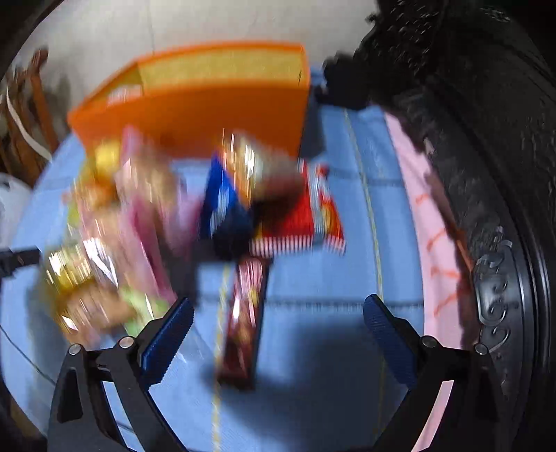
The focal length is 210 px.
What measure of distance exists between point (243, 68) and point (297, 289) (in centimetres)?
38.1

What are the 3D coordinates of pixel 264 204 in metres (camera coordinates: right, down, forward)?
(-0.014, -0.030, 0.197)

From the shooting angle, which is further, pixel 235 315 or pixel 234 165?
pixel 235 315

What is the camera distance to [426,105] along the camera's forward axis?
248 millimetres

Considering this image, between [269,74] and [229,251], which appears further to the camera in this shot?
[269,74]

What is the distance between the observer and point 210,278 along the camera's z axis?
18.8cm

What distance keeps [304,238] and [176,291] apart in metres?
0.13

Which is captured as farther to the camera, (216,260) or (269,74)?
(269,74)

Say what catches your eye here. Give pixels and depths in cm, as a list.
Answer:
- blue packet (226, 205): 14.8 cm
- long dark bar (243, 323): 16.9 cm
- red packet (302, 222): 19.5 cm

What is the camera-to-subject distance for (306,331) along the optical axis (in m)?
0.17

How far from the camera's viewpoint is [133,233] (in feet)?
0.38

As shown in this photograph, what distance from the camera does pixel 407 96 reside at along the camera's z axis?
27.9cm

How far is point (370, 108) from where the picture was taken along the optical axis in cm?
34.7

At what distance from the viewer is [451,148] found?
8.07 inches

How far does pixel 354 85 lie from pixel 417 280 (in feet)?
1.10

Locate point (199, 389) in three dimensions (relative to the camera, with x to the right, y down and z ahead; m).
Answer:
(-0.069, 0.132, 0.140)

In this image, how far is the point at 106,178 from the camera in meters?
0.15

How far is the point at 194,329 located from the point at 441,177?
1.072ft
